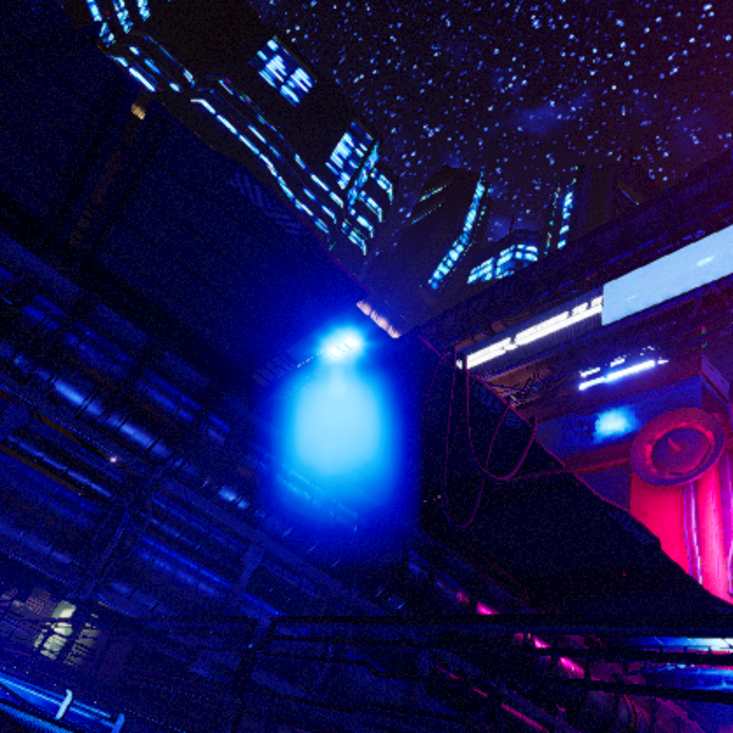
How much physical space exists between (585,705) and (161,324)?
15252 mm

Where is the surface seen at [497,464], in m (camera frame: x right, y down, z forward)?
(2.66, 2.02, 11.59)

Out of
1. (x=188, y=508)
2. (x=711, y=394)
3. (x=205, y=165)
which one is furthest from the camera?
(x=711, y=394)

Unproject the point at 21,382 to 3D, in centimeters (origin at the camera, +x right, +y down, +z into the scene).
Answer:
(-605, 28, 948)

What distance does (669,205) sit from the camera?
3480 centimetres

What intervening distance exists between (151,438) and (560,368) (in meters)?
31.4

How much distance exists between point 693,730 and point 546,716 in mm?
8009

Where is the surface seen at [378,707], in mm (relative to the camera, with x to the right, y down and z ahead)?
(82, 2575, 4167)

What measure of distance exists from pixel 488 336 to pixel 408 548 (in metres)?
32.9

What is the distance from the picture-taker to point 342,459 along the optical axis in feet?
41.5

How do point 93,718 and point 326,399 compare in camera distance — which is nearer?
point 93,718

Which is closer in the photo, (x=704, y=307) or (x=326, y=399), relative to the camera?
(x=326, y=399)

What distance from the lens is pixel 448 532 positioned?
13.9 m

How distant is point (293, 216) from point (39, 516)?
254 inches

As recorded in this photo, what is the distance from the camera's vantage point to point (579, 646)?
1624 cm

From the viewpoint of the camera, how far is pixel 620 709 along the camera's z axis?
1659 centimetres

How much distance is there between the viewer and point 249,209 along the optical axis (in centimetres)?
838

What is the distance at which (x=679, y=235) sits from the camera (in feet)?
113

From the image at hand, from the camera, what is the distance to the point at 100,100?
304 inches

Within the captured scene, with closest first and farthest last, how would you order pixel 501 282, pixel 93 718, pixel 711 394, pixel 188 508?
pixel 93 718, pixel 188 508, pixel 711 394, pixel 501 282

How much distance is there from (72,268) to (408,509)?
8812mm

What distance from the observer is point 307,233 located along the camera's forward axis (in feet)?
27.5

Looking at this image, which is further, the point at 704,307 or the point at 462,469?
the point at 704,307
